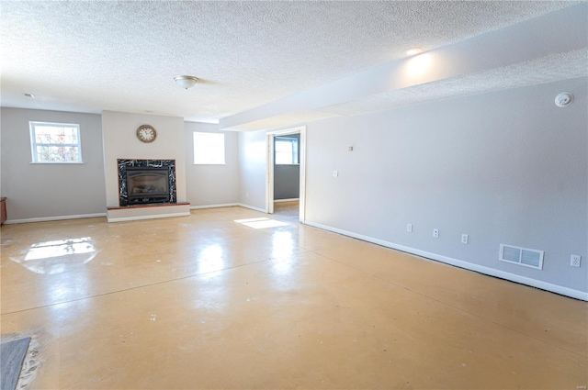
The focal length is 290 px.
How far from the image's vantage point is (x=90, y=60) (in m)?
3.08

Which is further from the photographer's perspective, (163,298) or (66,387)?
(163,298)

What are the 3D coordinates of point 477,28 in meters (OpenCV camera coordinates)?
(1.50, -1.37, 2.35)

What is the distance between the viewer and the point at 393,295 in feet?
9.21

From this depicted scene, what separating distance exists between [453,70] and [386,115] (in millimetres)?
1675

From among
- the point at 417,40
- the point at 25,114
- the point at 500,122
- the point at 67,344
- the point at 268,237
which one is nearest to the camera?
the point at 67,344

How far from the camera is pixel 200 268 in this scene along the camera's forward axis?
3.51m

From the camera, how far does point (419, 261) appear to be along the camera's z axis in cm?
382

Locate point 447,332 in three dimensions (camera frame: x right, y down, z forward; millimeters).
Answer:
(1184, 1061, 2199)

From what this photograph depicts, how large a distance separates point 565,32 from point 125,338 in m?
3.87

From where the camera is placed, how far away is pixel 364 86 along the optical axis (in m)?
3.43

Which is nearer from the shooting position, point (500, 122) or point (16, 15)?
point (16, 15)

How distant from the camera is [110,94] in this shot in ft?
15.2

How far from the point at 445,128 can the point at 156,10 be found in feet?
11.0

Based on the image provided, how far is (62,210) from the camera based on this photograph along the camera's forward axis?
6414 millimetres

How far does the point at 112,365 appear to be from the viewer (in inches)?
71.4

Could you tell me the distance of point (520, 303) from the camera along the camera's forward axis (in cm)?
268

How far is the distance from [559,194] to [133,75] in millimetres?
4956

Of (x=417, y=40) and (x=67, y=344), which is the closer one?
(x=67, y=344)

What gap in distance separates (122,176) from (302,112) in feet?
14.3

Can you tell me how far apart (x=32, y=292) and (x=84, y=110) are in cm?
469

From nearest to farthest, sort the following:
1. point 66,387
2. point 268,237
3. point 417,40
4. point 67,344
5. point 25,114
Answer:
point 66,387
point 67,344
point 417,40
point 268,237
point 25,114

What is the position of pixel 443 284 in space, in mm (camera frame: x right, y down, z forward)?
(1618, 966, 3098)
